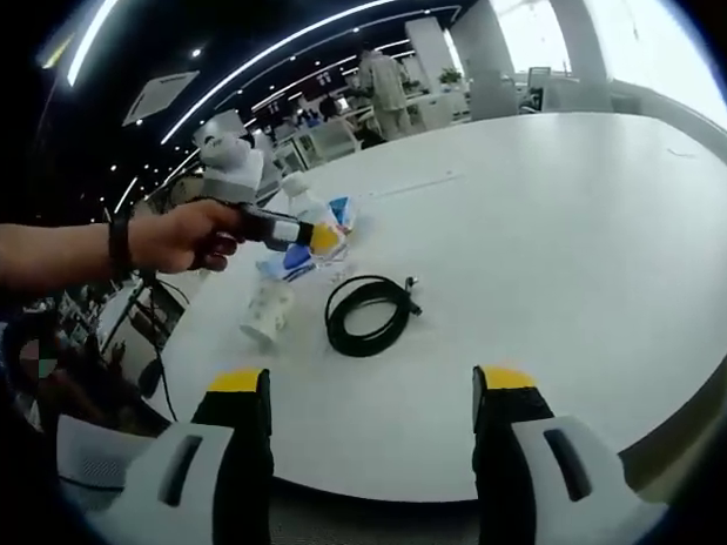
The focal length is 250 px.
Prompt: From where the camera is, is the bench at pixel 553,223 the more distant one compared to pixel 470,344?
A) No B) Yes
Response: B) Yes

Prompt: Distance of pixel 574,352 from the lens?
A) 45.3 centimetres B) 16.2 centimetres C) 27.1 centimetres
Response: B) 16.2 centimetres

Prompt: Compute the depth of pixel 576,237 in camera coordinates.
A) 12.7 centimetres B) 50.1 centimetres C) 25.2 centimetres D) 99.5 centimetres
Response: C) 25.2 centimetres

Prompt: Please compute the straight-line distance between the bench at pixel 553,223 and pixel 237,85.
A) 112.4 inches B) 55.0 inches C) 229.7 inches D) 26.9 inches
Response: C) 229.7 inches

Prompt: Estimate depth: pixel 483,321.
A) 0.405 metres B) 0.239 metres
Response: B) 0.239 metres

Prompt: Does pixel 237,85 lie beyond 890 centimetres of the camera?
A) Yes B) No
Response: B) No

